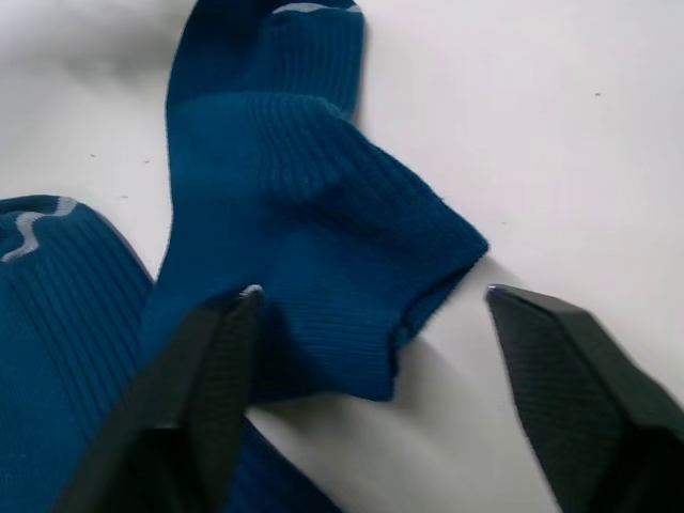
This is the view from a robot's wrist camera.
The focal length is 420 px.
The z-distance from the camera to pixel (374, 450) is 10.1 centimetres.
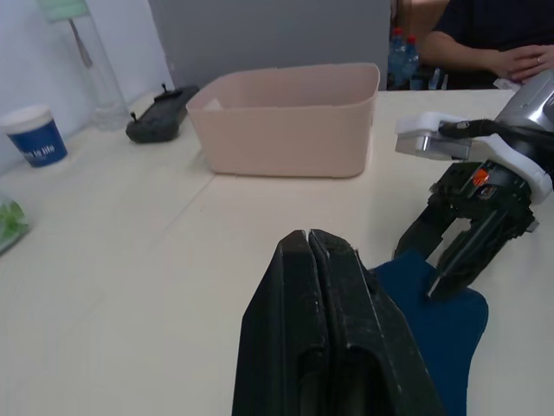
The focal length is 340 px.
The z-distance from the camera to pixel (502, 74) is 90.3 centimetres.
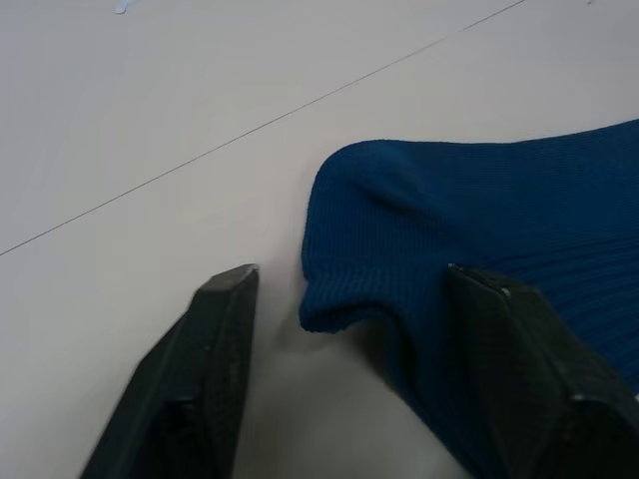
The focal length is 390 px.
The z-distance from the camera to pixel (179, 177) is 13.0 centimetres.
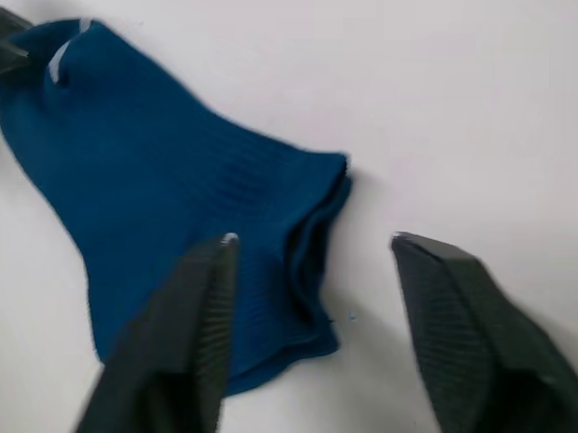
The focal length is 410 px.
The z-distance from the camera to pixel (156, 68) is 18.4 centimetres.
